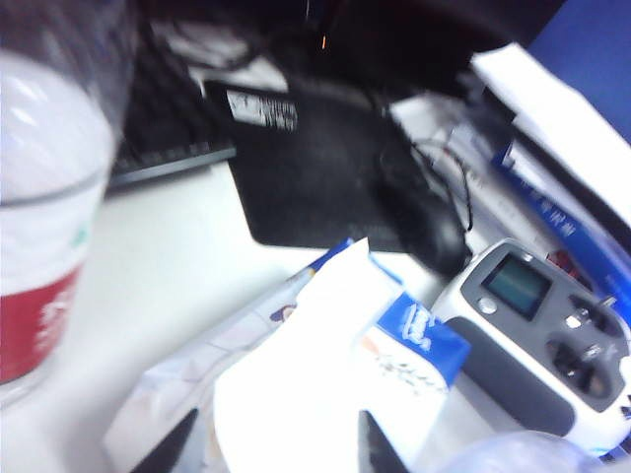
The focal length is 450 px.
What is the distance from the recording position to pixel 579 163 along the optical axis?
17.65 inches

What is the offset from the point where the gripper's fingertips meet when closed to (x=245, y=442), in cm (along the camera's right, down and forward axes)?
(-1.7, 3.2, 5.8)

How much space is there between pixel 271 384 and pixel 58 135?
111mm

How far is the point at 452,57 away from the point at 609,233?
0.291 meters

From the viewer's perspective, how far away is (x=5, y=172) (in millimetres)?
97

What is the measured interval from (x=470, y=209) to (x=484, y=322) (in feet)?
0.674

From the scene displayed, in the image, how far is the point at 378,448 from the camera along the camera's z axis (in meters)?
0.083

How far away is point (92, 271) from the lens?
24.1 centimetres

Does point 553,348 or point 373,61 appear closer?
point 553,348

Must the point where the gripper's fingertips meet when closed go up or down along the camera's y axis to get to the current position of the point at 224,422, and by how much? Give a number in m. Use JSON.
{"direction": "down", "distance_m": 0.023}

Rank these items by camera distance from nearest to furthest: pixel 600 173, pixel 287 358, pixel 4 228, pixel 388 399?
pixel 4 228 < pixel 287 358 < pixel 388 399 < pixel 600 173

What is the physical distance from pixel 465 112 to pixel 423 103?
83 mm

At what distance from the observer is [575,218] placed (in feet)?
1.501

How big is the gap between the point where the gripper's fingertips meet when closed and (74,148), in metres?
0.080

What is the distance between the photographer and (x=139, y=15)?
0.430 meters

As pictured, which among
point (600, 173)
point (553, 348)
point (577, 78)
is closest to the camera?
point (553, 348)

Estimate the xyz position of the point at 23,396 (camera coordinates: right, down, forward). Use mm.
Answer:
(-125, 66, 186)

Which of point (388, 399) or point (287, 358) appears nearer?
point (287, 358)

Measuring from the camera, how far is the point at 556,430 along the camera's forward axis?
0.294 m

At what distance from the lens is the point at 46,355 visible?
166mm

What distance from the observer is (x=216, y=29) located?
0.494 m

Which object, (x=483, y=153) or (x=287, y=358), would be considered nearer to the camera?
(x=287, y=358)

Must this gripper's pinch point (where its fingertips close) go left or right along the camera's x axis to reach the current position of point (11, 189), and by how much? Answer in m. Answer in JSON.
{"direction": "left", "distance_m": 0.061}

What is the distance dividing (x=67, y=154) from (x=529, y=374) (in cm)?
29.4

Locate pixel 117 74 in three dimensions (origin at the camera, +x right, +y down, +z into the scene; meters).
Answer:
(-0.132, -0.105, 0.289)

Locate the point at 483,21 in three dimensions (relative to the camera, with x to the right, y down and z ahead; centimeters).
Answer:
(19.4, -26.4, 54.7)

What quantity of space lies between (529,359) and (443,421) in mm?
71
